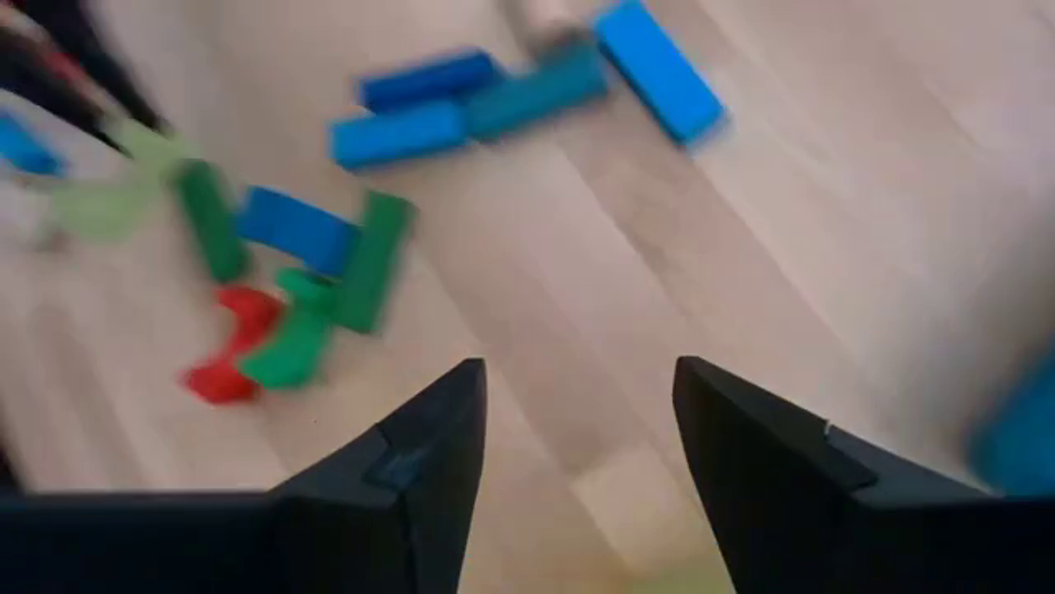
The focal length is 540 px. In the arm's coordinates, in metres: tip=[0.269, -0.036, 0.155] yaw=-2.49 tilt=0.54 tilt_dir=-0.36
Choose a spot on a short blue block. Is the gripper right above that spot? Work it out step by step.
Short blue block: at (671, 89)
Spot straight below the gripper: (646, 360)
Gap right in the image: about 0.016 m
Gap up in the image: about 0.125 m
Image right, in the arm's axes = (cos(yaw), sin(yaw)) = (cos(-2.49), sin(-2.49)) = (-0.795, -0.606)
Image up, in the arm's axes = (-sin(yaw), cos(yaw)) = (0.606, -0.795)
Move = gap right * image right + gap up * image up = 0.016 * (-0.795, -0.606) + 0.125 * (0.606, -0.795) = (0.063, -0.109) m
Goal = tip + move = (0.269, -0.036) + (0.063, -0.109) = (0.332, -0.145) m
Distance to move = sqrt(0.063^2 + (-0.109)^2) = 0.126 m
Lined up (within 0.02 m)? 0.126 >= 0.02, so no
